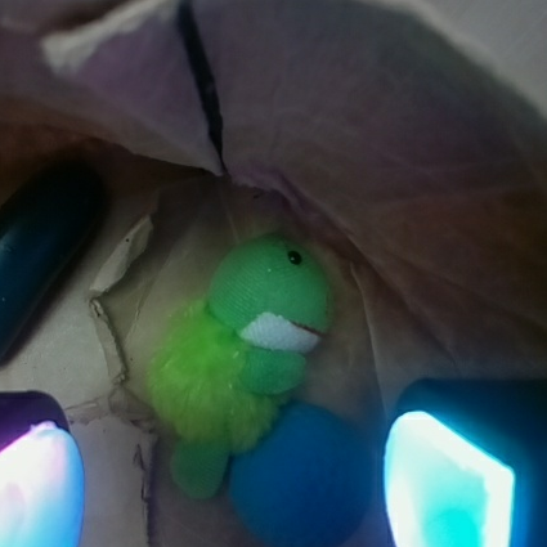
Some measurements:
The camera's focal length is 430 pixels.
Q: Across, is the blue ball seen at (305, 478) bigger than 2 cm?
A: yes
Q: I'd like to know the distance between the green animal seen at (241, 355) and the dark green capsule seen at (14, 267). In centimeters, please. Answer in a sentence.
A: A string stretched from the green animal seen at (241, 355) to the dark green capsule seen at (14, 267) would measure 7.0 cm.
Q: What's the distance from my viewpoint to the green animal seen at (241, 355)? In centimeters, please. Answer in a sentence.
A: The distance from the camera to the green animal seen at (241, 355) is 10.7 cm.
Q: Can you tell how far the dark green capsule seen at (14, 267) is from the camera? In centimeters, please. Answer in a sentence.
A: The distance from the camera to the dark green capsule seen at (14, 267) is 12.1 cm.
